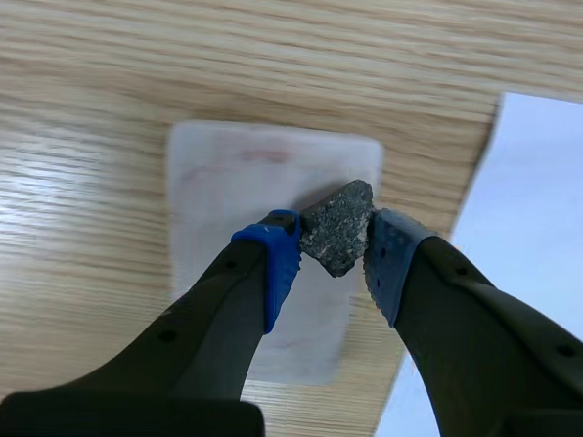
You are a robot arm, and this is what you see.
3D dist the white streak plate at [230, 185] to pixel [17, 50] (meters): 0.074
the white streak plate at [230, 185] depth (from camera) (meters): 0.120
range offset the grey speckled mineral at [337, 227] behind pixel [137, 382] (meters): 0.067
